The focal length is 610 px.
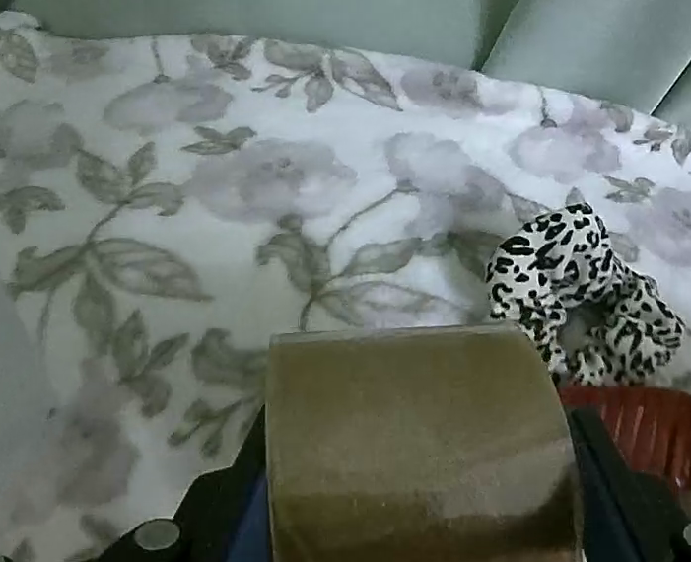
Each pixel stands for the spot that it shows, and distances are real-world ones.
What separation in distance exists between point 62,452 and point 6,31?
27.5 cm

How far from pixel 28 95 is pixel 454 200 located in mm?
243

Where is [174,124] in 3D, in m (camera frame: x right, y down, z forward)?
(-0.088, -0.078, 0.293)

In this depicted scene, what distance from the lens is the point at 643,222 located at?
283 millimetres

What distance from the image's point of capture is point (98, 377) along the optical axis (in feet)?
0.705

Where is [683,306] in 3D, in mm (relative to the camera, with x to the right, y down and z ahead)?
(158, 13, 253)

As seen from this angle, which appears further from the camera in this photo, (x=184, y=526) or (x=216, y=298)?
(x=216, y=298)

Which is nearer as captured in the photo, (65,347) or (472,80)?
(65,347)

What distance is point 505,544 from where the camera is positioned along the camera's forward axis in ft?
0.321

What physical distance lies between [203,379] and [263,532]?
0.126 metres

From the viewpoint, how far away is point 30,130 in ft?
0.932

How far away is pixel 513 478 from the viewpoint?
0.332ft

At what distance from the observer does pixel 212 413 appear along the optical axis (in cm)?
21.1

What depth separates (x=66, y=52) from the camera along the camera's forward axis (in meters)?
0.322

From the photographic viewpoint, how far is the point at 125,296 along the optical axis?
236 mm

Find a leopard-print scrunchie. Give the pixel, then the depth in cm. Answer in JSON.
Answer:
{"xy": [576, 293], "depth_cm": 22.4}

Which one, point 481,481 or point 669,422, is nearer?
point 481,481
